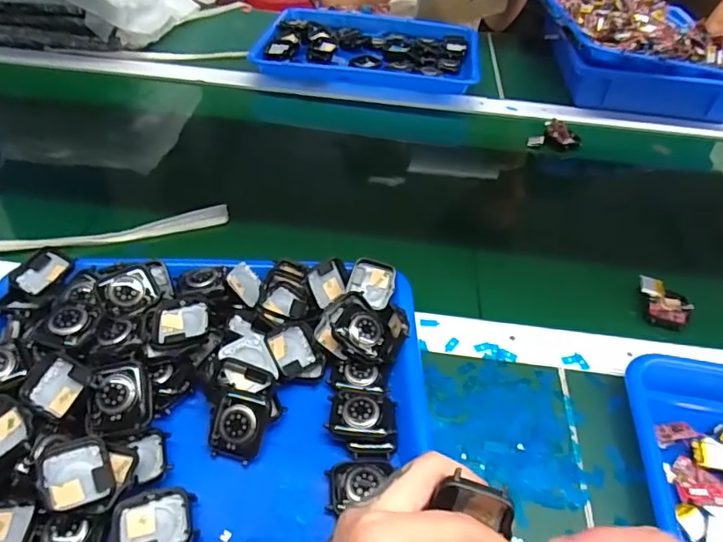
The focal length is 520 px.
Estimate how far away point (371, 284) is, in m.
0.443
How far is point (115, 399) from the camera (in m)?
0.339
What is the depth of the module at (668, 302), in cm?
48.4
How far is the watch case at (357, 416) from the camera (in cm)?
36.5
